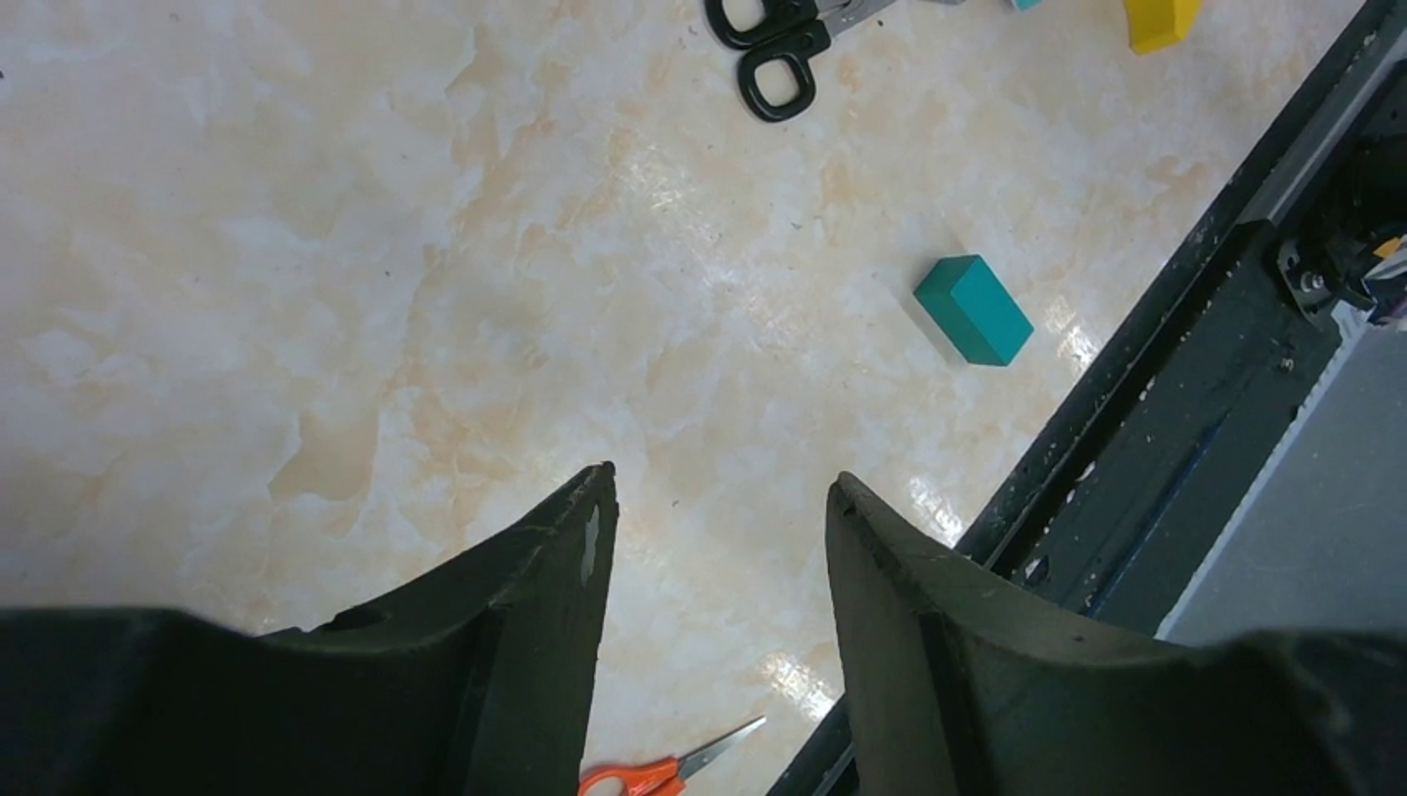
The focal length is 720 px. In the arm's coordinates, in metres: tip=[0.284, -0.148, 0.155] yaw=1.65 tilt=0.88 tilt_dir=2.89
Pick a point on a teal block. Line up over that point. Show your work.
Teal block: pixel (964, 299)
Going straight down, the gripper lands at: (581, 430)
Error right in the picture ≈ 0.168 m
Error up in the picture ≈ 0.056 m
Picture right, in the arm's axes = (cos(yaw), sin(yaw)) = (cos(1.65), sin(1.65)) = (-0.079, 0.997)
Picture up, in the arm's axes = (-sin(yaw), cos(yaw)) = (-0.997, -0.079)
Move = error right × picture right + error up × picture up = 0.168 × (-0.079, 0.997) + 0.056 × (-0.997, -0.079) = (-0.069, 0.163) m
New position = tip + move = (0.284, -0.148) + (-0.069, 0.163) = (0.215, 0.015) m
Distance to move = √((-0.069)² + 0.163²) = 0.177 m
Lined up to begin with (within 0.02 m)? 0.177 ≥ 0.02, so no
